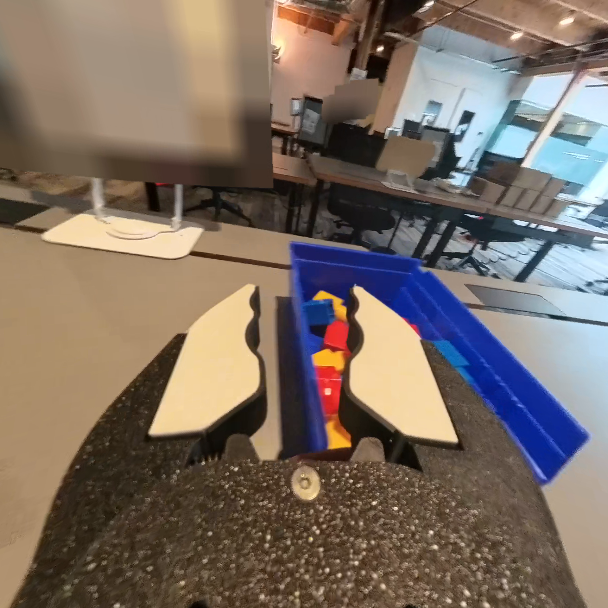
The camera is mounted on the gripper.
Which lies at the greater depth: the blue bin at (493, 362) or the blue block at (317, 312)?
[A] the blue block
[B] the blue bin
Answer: [A] the blue block
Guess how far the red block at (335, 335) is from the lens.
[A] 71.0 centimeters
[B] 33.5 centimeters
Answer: [B] 33.5 centimeters
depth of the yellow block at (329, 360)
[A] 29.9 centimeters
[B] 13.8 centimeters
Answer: [A] 29.9 centimeters
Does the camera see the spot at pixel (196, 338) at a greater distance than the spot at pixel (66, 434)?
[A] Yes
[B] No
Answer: [B] No
